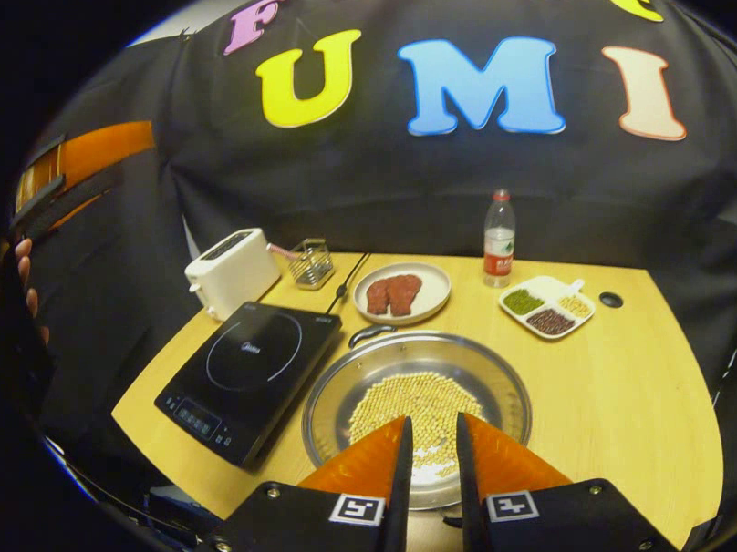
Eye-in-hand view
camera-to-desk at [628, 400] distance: 0.253 m
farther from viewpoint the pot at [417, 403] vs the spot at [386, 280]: The spot at [386, 280]
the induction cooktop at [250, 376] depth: 0.411 m
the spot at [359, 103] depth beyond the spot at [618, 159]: 0.193 m
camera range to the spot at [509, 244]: 0.524 m
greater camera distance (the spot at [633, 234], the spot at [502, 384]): The spot at [633, 234]
